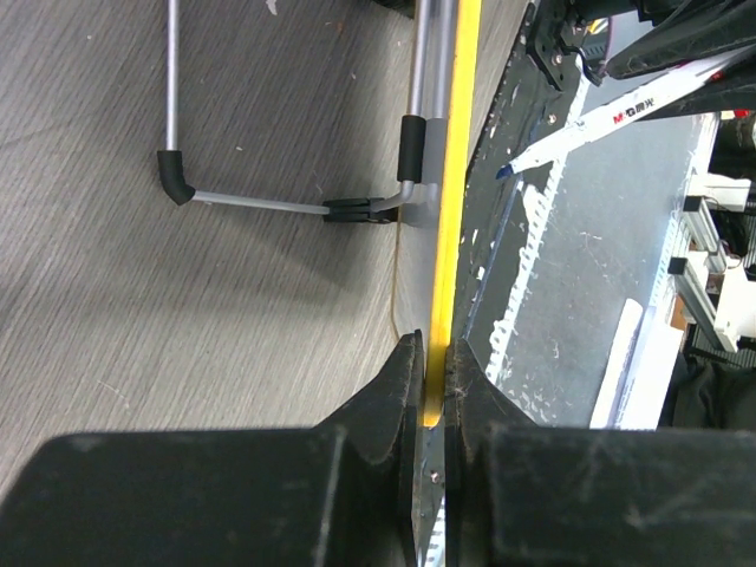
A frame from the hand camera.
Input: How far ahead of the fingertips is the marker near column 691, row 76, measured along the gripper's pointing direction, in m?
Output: About 0.084 m.
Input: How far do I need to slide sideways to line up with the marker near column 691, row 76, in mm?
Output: 89 mm right.
